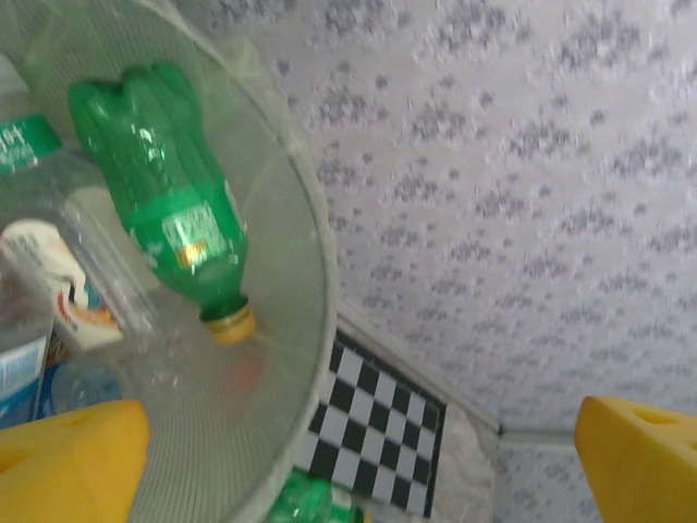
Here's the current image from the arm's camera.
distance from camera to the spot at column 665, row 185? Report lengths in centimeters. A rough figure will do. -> 37 centimeters.
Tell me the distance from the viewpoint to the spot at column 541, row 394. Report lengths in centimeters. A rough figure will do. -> 79 centimeters.
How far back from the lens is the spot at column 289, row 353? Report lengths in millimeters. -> 247 millimeters.
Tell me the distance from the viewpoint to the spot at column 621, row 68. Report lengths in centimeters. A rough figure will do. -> 30 centimeters.
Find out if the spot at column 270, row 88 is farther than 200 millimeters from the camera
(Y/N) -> Y.
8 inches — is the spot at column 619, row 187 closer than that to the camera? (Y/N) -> N.
